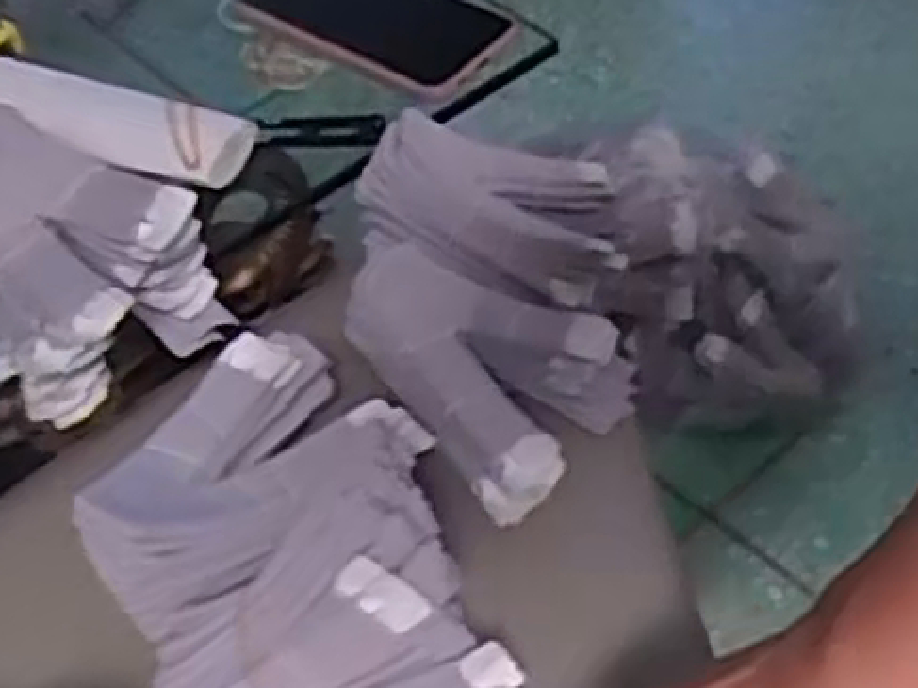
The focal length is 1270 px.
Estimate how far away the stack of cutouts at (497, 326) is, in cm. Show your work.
Edges: (497, 146), (497, 524)
Real size ≈ 18.1 cm
Apparent size = 524 - 146 = 378 px
Depth = focal length · real size / apparent size = 1270 · 18.1 / 378 = 60.8 cm
